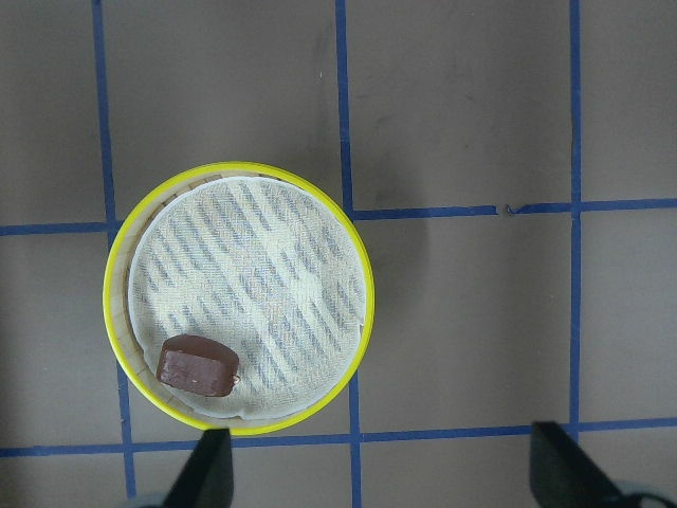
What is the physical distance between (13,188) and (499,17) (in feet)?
1.725

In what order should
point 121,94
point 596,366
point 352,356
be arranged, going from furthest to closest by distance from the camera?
point 596,366
point 121,94
point 352,356

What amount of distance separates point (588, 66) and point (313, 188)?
0.324 m

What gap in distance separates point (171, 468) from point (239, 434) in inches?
6.88

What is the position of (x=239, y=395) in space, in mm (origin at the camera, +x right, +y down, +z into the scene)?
(-94, 129, 437)

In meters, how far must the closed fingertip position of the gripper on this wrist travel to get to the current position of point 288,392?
0.287

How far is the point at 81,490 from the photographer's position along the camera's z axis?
20.85 inches

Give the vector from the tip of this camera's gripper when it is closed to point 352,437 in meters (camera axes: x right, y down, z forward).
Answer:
(-0.002, 0.142, 0.370)

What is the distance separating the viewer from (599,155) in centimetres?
50.4

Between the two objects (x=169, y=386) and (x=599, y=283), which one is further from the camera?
(x=599, y=283)

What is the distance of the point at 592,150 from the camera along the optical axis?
1.652ft

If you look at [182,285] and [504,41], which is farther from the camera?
[504,41]

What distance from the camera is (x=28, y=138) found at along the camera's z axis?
0.496 metres

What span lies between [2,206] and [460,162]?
0.474 metres

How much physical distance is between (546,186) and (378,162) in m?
0.177

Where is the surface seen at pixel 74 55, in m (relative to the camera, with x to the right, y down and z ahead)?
(-0.272, -0.196, 0.489)

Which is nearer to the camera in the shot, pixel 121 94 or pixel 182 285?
pixel 182 285

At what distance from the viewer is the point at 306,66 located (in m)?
0.493

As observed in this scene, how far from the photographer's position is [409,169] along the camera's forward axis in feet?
1.654

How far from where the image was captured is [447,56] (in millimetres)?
495

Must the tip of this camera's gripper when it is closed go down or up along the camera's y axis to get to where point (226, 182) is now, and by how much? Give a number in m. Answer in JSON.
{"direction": "up", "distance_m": 0.117}

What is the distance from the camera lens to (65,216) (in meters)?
0.503

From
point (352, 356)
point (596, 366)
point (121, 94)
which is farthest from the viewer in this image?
point (596, 366)

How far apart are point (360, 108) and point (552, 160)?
0.206m

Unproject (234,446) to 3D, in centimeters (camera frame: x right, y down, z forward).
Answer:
(-12.0, 21.3, 53.2)

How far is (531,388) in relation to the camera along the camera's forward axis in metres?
0.528

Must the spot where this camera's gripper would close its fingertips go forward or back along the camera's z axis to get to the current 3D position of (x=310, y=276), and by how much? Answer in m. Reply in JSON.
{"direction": "forward", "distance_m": 0.267}
